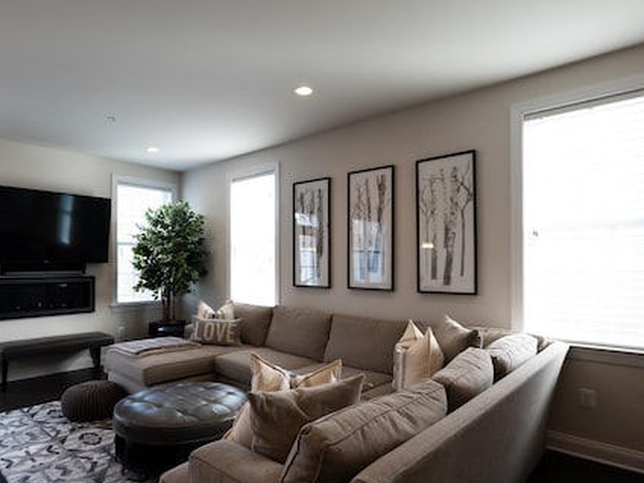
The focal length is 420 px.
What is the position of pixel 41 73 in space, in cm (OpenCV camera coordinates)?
(-209, -125, 300)

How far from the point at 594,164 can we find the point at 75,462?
163 inches

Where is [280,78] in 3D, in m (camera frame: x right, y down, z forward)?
(-0.33, -1.25, 3.21)

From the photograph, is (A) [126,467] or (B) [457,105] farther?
(B) [457,105]

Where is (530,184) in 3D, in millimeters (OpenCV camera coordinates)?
(1581, -434, 3300)

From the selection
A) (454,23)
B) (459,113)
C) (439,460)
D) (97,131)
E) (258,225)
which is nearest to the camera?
(439,460)

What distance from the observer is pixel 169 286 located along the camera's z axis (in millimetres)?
5471

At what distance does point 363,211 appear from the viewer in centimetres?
417

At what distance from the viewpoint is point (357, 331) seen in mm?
3745

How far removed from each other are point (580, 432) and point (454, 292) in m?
1.26

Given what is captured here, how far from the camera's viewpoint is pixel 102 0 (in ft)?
7.18

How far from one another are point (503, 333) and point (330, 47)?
7.62 feet

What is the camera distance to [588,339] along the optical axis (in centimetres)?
305

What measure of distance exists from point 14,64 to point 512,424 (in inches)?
151

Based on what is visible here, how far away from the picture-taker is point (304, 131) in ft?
14.8

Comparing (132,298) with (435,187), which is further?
(132,298)

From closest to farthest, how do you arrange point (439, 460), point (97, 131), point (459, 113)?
point (439, 460) < point (459, 113) < point (97, 131)

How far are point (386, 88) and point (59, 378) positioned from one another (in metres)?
4.77

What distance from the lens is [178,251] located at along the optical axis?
214 inches

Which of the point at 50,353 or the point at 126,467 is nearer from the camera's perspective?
the point at 126,467

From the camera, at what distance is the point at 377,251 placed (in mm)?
4058

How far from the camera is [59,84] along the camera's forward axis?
3188mm

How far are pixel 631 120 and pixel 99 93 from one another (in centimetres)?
396
